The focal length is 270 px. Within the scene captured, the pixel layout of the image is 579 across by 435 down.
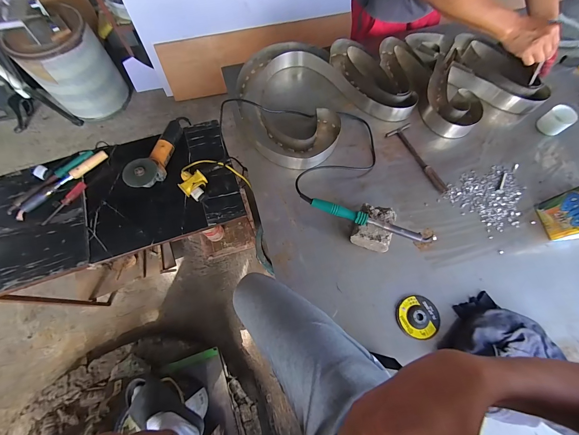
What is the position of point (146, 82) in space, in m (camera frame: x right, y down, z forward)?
(-0.968, -0.910, 1.799)

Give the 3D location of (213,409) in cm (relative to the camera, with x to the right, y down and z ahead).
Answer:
(-30.4, 76.3, 106.0)

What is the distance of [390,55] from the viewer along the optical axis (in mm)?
871

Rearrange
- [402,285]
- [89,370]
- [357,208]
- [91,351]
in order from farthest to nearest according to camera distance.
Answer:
1. [91,351]
2. [89,370]
3. [357,208]
4. [402,285]

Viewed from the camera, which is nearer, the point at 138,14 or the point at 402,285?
the point at 402,285

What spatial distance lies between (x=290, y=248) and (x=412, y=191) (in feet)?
1.174

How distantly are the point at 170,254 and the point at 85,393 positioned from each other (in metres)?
0.639

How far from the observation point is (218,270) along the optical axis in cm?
139.9

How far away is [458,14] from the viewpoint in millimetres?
695

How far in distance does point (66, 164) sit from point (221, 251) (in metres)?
0.684

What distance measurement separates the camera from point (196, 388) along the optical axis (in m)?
1.073

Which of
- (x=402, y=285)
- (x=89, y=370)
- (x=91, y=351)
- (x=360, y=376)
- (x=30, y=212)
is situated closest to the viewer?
(x=360, y=376)

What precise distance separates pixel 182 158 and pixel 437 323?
0.892 meters

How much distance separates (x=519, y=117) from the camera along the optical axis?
83.9 centimetres

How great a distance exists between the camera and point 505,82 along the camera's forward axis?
81.4 centimetres

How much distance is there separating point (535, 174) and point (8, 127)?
8.565 feet

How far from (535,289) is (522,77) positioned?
2.088ft

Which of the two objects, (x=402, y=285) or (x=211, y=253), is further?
(x=211, y=253)

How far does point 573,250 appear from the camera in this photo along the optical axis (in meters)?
0.650

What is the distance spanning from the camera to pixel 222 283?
4.542 feet

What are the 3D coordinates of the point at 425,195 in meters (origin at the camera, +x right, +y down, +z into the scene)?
(0.361, -0.058, 0.705)

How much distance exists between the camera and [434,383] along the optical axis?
18.7 centimetres

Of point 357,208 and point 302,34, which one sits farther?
point 302,34
